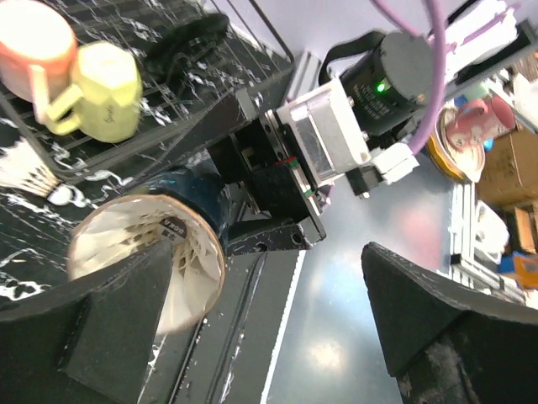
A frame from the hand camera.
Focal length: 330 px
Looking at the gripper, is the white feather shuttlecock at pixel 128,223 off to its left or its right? Left.
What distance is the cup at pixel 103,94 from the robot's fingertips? About 12.9 inches.
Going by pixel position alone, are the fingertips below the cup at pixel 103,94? Yes.
